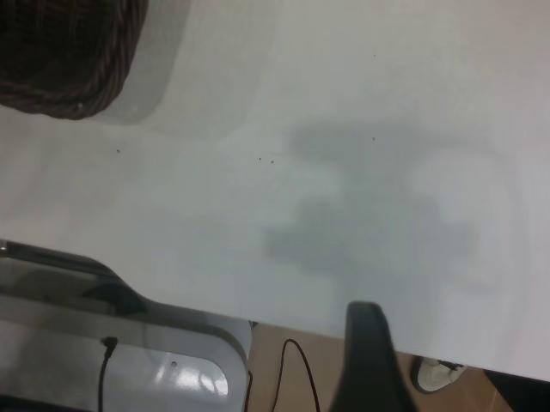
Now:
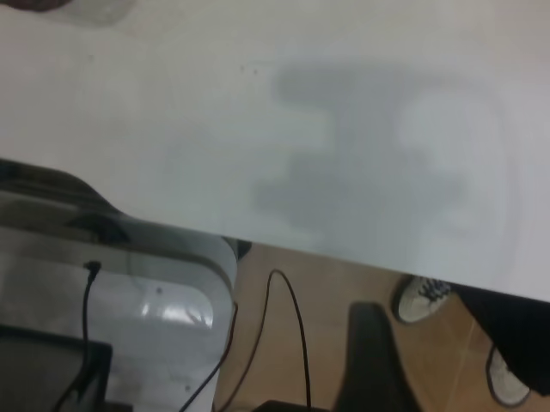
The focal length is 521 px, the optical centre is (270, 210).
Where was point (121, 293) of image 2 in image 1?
[136, 366]
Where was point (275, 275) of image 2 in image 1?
[289, 344]
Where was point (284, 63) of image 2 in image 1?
[297, 156]
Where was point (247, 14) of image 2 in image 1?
[262, 112]
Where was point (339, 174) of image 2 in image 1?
[350, 258]
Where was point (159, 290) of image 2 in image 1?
[173, 363]
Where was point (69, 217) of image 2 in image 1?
[87, 287]
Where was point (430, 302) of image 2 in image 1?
[451, 370]
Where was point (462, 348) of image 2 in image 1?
out of view
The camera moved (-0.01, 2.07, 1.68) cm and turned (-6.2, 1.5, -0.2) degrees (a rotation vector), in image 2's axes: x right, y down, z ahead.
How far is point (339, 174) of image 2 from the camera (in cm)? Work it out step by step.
In image 1: (350, 258)
Lens distortion: small
Without the rotation = (350, 258) rotated by (6.2, -1.5, 0.2) degrees = (336, 202)
Parallax in y = 202 - 174 = 28 px
Pixels from centre = 202 - 210 = -8 px
Depth = (focal length × move down - pixels from centre × move ahead) / parallax = (521 × 2.07 - (-8) × 1.68) / 28 = (1078.47 - (-13.44)) / 28 = 1091.91 / 28 = 39.0 cm
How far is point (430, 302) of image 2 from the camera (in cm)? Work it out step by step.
In image 1: (451, 370)
Lens distortion: small
Without the rotation = (451, 370) rotated by (6.2, -1.5, 0.2) degrees = (431, 310)
Parallax in y = 310 - 302 = 8 px, too small to triangulate
Estimated depth ≈ 143.2 cm
